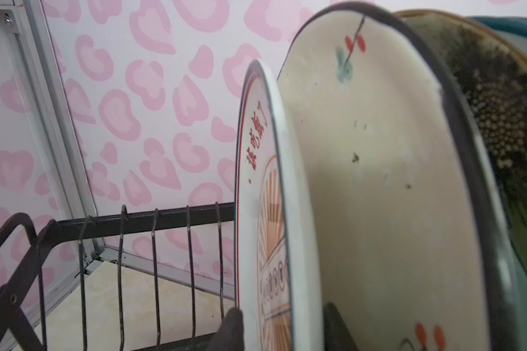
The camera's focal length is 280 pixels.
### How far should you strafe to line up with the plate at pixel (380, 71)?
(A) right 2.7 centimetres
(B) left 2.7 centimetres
A

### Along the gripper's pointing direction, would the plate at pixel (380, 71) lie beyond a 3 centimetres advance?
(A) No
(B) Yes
A

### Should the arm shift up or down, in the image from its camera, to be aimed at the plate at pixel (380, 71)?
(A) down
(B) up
B

